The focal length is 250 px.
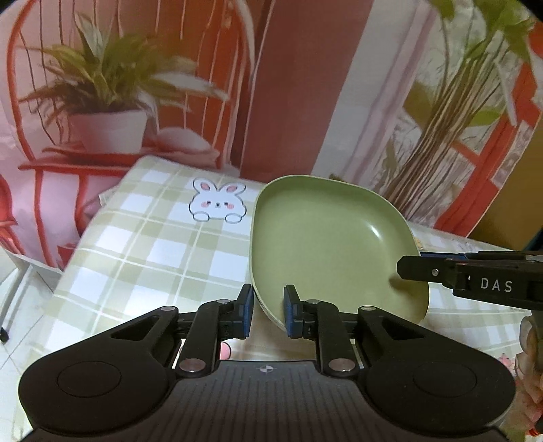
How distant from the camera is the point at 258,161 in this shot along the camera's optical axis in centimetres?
38.7

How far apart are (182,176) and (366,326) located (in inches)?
12.93

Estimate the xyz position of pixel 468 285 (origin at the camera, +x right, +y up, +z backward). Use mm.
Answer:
(114, -32, -106)

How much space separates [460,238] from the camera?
1.334 feet

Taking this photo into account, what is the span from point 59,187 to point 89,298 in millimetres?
344

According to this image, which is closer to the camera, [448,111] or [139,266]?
[139,266]

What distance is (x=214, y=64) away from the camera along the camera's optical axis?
0.848 ft

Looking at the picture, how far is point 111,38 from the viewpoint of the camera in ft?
0.666

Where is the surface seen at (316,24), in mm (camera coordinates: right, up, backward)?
(56, 229, -214)

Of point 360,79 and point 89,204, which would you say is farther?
point 89,204

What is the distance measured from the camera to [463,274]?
11.1 centimetres

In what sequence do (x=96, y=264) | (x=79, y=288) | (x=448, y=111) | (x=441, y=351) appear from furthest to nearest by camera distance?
1. (x=448, y=111)
2. (x=96, y=264)
3. (x=79, y=288)
4. (x=441, y=351)

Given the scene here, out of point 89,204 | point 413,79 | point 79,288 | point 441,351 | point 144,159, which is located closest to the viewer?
point 441,351

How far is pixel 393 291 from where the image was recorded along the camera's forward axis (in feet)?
0.606

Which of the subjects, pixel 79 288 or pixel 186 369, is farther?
pixel 79 288

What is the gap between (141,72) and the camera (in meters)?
0.254

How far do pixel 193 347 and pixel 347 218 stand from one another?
7.32 inches

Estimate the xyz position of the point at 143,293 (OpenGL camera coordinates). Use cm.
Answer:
(-11.3, -6.0, -20.9)

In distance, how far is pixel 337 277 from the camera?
0.622 feet

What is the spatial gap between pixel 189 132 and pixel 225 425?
371mm

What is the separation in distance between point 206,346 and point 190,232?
21.8cm

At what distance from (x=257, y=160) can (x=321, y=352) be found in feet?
1.155

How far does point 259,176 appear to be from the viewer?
0.409 meters
